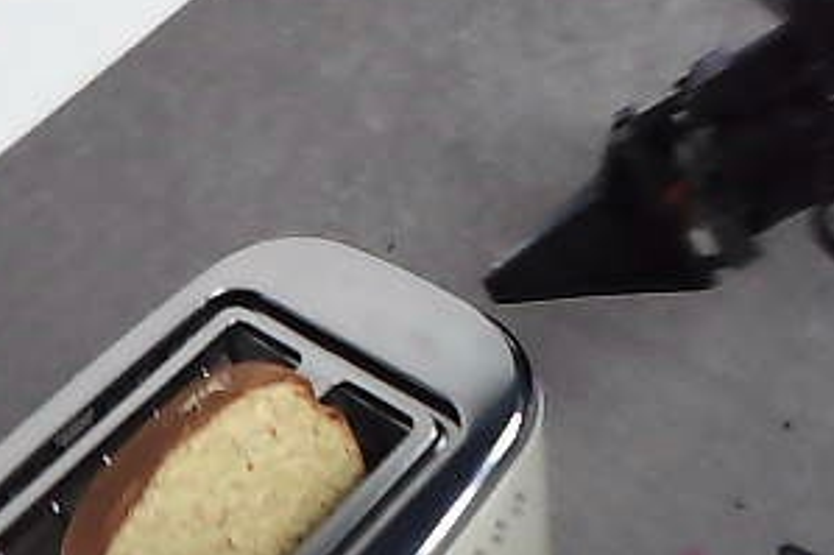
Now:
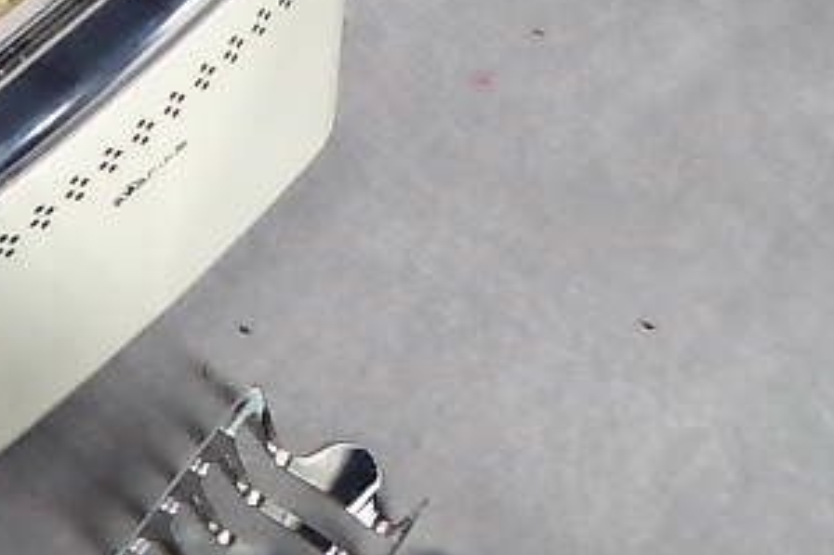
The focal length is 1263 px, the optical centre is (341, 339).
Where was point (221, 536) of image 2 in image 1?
out of view
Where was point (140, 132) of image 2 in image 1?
out of view
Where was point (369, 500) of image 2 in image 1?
out of view
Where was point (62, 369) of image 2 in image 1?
out of view
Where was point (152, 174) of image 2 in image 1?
out of view
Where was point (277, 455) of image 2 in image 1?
out of view
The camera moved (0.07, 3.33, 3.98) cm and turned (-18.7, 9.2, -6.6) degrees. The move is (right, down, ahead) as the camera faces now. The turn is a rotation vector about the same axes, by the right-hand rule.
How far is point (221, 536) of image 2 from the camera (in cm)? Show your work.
In image 1: out of view, so can't triangulate
Estimated depth ≈ 47.9 cm
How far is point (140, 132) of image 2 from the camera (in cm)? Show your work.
In image 1: out of view, so can't triangulate
Estimated depth ≈ 38.0 cm
